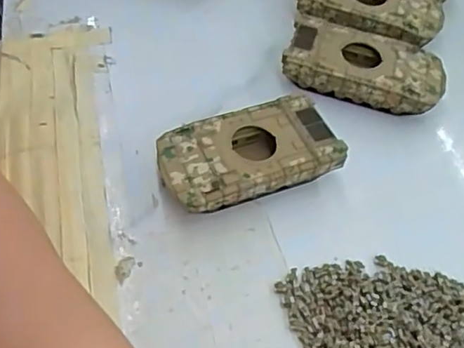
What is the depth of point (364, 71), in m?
0.352
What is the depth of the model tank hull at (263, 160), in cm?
31.7
